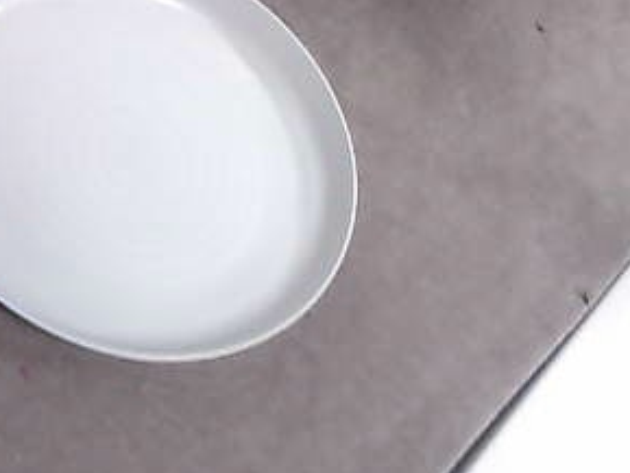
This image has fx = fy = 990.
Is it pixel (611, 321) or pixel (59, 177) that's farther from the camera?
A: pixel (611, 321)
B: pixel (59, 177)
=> A
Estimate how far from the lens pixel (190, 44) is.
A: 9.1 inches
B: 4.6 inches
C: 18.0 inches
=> C
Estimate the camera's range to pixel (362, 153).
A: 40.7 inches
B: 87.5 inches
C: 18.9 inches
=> C
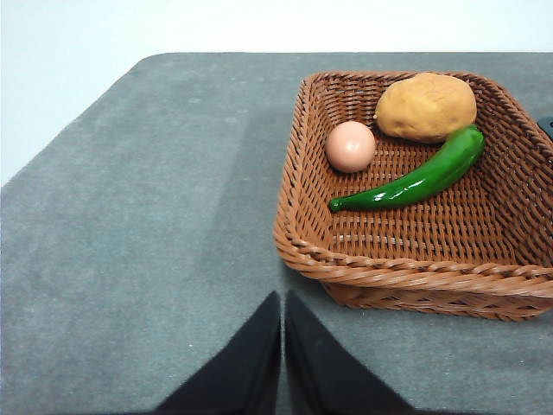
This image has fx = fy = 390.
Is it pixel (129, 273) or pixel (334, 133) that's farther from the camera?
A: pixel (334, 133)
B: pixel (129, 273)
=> A
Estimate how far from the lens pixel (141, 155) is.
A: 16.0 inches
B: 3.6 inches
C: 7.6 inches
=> A
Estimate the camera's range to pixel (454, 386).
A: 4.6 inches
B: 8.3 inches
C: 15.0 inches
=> B
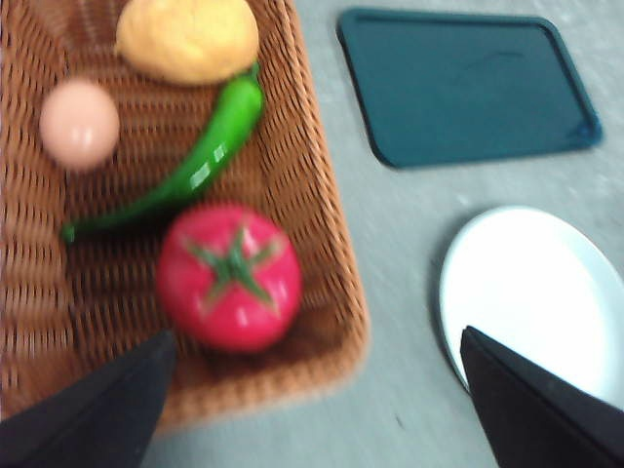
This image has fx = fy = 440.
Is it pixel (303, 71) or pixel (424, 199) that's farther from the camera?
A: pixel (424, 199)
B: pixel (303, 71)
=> A
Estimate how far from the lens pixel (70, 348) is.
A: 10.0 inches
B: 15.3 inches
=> A
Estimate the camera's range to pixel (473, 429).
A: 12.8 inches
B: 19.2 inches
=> A
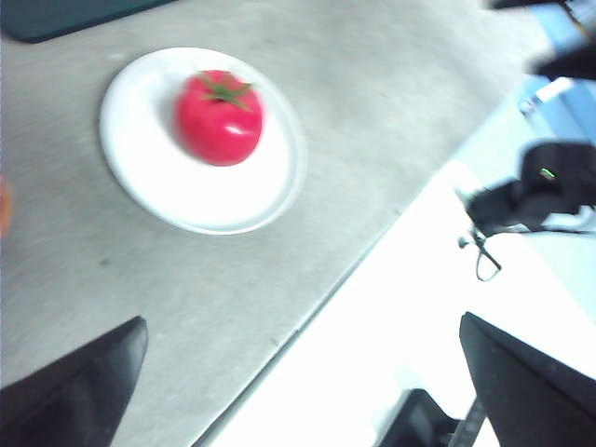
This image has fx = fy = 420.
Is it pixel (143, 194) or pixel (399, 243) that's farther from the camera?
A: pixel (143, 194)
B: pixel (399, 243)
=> B
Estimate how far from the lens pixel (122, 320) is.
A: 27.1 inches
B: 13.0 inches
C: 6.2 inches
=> B
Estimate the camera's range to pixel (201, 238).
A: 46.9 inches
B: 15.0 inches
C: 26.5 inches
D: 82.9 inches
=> B
